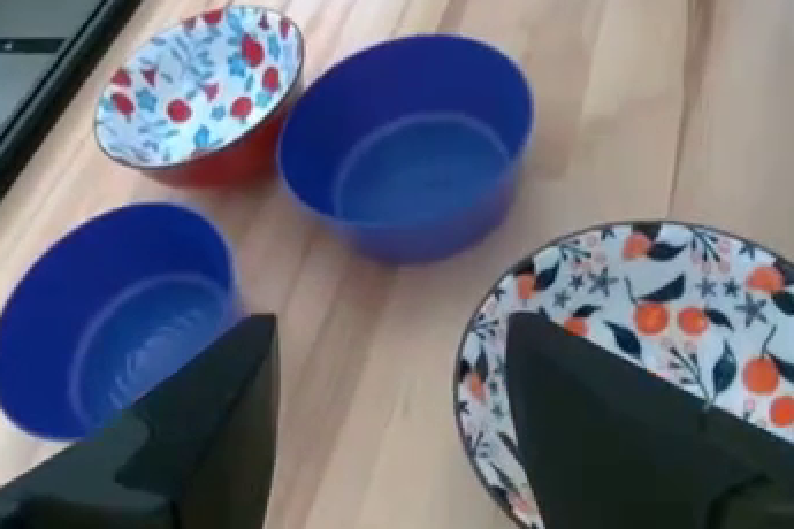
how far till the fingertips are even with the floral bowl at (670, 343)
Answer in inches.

5.7 inches

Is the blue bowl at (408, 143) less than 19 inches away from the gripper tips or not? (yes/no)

Yes

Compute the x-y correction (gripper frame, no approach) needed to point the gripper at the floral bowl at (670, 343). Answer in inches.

Right by 4.5 inches, down by 3.1 inches

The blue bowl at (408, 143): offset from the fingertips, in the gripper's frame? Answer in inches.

Right by 1.2 inches, down by 1.5 inches, forward by 11.3 inches

